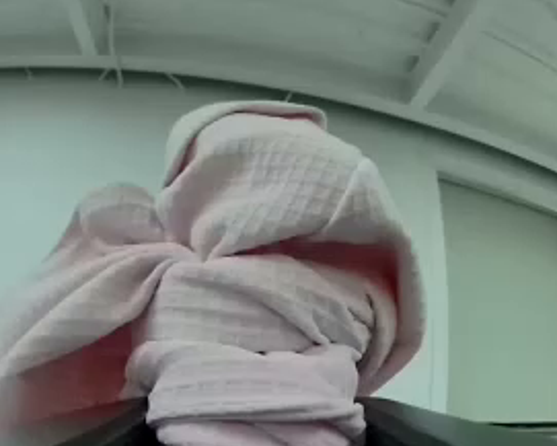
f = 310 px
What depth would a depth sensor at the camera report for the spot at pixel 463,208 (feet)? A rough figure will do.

7 feet

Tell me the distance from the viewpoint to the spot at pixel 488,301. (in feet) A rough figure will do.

6 feet

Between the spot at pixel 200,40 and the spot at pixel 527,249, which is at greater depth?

the spot at pixel 527,249

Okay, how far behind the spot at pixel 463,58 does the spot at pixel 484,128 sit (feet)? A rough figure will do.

1 foot

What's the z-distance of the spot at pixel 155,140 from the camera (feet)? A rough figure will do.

5 feet

